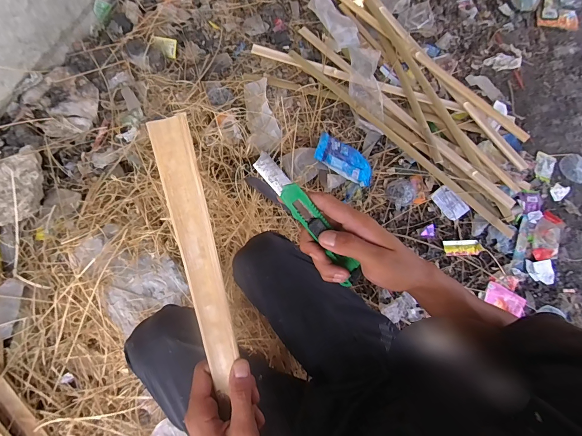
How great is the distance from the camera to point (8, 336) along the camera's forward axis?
31.14 inches

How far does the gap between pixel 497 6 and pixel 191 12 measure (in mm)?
1100

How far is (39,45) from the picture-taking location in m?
0.960

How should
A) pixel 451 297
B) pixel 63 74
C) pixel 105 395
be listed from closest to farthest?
pixel 451 297 < pixel 105 395 < pixel 63 74

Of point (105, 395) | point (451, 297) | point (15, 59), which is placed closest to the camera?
point (451, 297)

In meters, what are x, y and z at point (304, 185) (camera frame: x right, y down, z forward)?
(0.039, -0.096, 0.924)

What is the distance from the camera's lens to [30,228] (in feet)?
2.904

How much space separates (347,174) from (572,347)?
0.672m

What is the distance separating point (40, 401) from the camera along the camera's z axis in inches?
29.40

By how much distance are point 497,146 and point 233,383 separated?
1.042 metres

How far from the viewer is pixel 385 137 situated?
40.14 inches

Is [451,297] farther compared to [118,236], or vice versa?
[118,236]

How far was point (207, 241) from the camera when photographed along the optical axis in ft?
0.978

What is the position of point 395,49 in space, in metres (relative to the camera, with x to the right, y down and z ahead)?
(0.361, -0.579, 1.085)

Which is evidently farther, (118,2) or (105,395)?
(118,2)

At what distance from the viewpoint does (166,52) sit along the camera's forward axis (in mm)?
1090

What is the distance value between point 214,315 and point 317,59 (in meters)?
1.029

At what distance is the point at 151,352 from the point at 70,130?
2.692 ft

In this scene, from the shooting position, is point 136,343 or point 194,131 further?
point 194,131

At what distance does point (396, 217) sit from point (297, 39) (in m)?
0.718

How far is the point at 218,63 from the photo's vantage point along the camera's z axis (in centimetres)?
109.0

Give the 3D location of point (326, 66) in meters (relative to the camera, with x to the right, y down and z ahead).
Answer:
(0.116, -0.502, 1.041)

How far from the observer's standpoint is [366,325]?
54.6 centimetres
